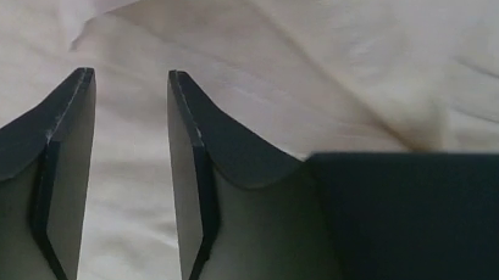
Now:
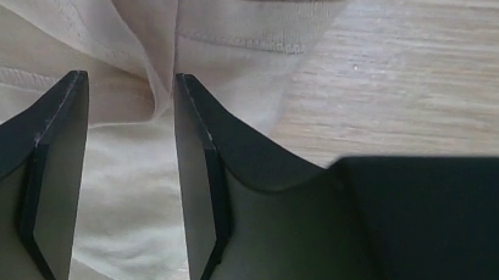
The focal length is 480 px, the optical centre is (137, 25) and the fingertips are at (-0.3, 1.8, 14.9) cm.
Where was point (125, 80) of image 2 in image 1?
[378, 131]
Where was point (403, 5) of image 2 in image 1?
out of view
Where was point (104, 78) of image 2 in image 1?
[358, 124]
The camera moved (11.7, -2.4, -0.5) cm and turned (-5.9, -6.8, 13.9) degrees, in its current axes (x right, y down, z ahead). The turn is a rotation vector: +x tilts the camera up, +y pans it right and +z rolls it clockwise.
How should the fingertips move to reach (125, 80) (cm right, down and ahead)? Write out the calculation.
Match in image 1: (378, 131)
Lens distortion: small
Corrected for the turn = (378, 131) rotated by (5.9, 6.8, -13.9) degrees = (464, 15)
Shift in x = 464 - 125 = 339 px
Pixels from centre = 464 - 137 = 327 px
Depth = (focal length × move right - pixels from centre × move ahead) / shift = (480 × 11.7 - 327 × (-0.5)) / 339 = (5616 - (-163.5)) / 339 = 5779.5 / 339 = 17.0 cm
Right of the camera = (x - centre x) × depth / focal length = (125 - 137) × 17.0 / 480 = -0.4 cm
Down from the camera = (y - centre y) × depth / focal length = (80 - 25) × 17.0 / 480 = 1.9 cm
From the fingertips = (right, down, depth) - fingertips = (-0.4, 1.9, 17.0) - (-0.3, 1.8, 14.9) = (-0.1, 0.1, 2.1) cm
Between the fingers? maybe
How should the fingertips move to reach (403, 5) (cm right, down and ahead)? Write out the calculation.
Match in image 1: out of view, so can't triangulate
Depth ≈ 15.9 cm
Right of the camera = (x - centre x) × depth / focal length = (403 - 137) × 15.9 / 480 = 8.8 cm
Down from the camera = (y - centre y) × depth / focal length = (5 - 25) × 15.9 / 480 = -0.7 cm
From the fingertips = (right, down, depth) - fingertips = (8.8, -0.7, 15.9) - (-0.3, 1.8, 14.9) = (9.1, -2.5, 1.0) cm
Between the fingers? no
